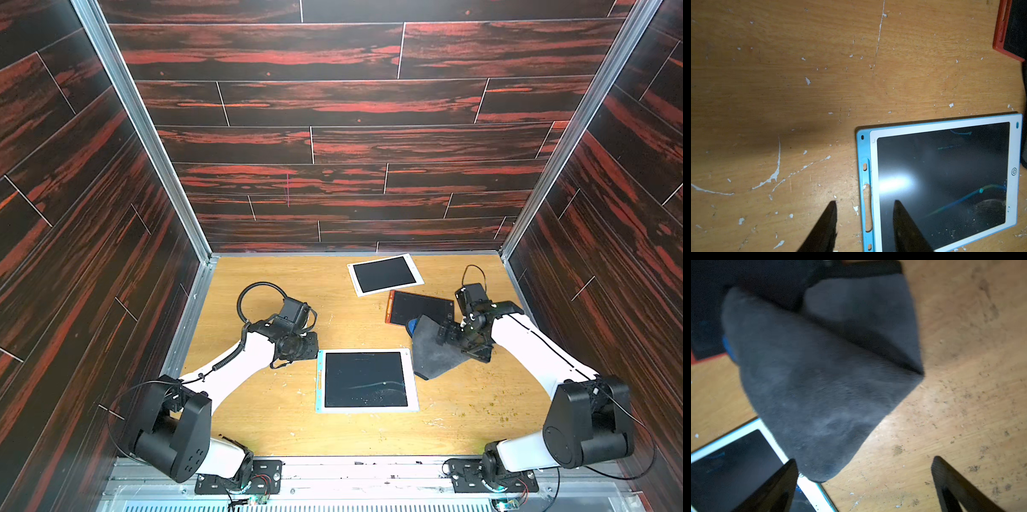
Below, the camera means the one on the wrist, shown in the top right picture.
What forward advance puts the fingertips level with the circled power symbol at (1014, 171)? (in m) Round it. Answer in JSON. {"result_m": 0.12}
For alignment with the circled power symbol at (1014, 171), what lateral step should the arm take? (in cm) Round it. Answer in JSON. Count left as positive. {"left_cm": -27}
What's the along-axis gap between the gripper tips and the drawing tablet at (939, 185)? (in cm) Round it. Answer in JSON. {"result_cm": 8}
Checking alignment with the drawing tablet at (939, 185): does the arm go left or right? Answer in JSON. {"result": "right"}
